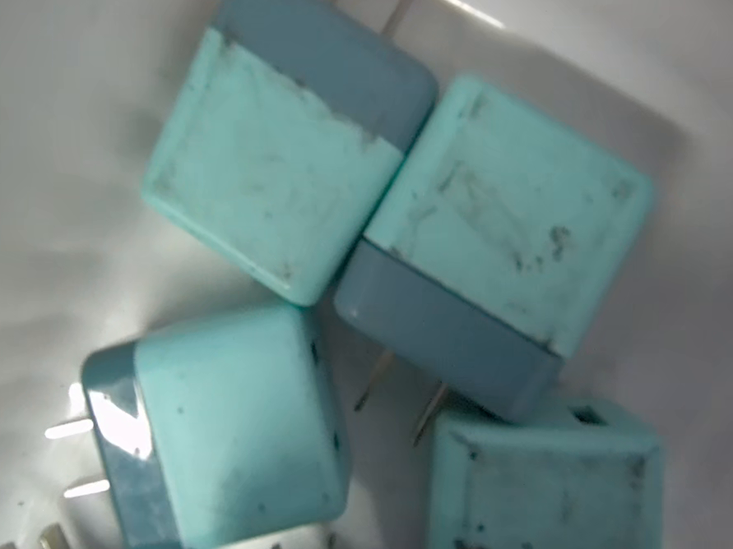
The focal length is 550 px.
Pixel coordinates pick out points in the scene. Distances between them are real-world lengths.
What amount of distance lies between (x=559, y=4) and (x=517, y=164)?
0.044m

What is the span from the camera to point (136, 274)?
11.9 centimetres

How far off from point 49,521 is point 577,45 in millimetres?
154

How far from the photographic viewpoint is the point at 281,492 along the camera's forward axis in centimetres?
9.7

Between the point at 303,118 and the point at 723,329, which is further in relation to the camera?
the point at 723,329

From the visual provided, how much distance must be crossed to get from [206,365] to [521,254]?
56 mm

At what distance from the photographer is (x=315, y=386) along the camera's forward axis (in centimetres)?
9.8

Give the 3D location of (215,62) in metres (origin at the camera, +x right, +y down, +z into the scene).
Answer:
(-0.026, -0.033, 0.090)

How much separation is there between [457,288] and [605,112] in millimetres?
55

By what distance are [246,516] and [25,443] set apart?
6.1 cm

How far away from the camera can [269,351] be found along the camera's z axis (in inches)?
3.80

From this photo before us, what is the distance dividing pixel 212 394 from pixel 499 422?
5.1 cm

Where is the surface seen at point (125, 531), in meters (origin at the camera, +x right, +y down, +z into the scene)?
(-0.045, 0.045, 0.098)

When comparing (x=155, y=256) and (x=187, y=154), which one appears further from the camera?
(x=155, y=256)

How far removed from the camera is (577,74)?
11.9cm

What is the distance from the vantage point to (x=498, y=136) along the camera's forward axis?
3.58 inches

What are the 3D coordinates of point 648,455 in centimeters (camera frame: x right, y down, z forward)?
(4.6, 2.8, 9.8)

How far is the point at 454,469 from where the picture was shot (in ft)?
0.323

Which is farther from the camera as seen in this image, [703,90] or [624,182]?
[703,90]

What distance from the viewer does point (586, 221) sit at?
9.1 cm

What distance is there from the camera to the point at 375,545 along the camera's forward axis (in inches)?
5.24
